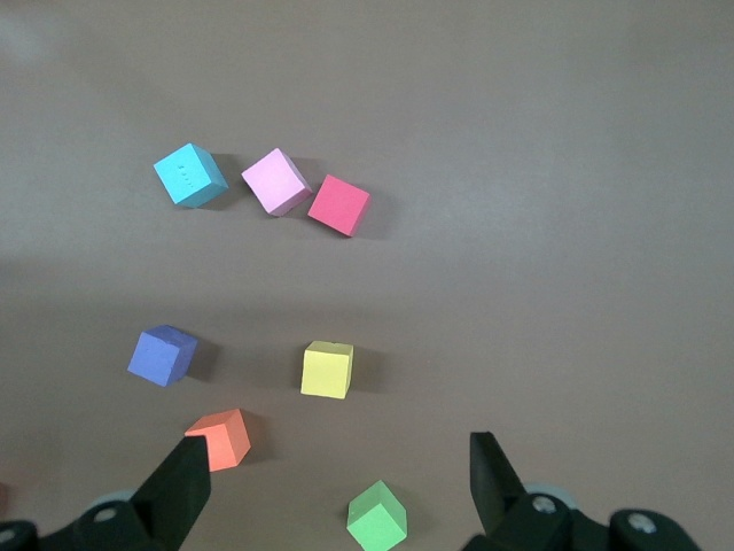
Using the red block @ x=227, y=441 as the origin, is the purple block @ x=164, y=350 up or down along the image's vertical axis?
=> Up.
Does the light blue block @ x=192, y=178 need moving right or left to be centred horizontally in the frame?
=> Right.
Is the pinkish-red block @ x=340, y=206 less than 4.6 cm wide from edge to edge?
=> No.
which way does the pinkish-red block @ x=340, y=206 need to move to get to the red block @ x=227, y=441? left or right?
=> Left.
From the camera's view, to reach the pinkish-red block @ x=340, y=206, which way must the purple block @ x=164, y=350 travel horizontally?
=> Right.
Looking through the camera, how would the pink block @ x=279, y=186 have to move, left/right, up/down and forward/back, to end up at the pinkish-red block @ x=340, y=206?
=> Right by 8 cm, down by 3 cm and back by 0 cm.
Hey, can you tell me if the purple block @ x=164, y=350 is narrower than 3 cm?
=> No.
